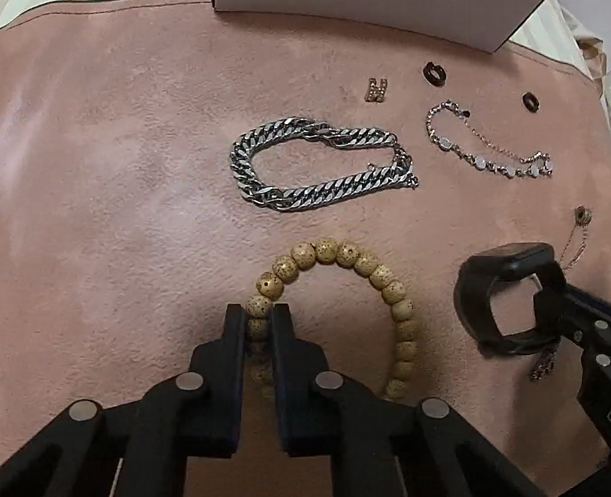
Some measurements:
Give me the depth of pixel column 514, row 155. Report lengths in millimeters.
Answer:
About 163mm
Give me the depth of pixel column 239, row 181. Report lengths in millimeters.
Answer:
About 132mm
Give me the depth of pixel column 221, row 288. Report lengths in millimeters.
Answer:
About 127mm
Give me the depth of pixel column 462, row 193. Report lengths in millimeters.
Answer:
About 152mm
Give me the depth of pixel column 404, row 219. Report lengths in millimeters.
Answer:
About 144mm
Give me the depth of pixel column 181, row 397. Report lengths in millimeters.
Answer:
About 68mm
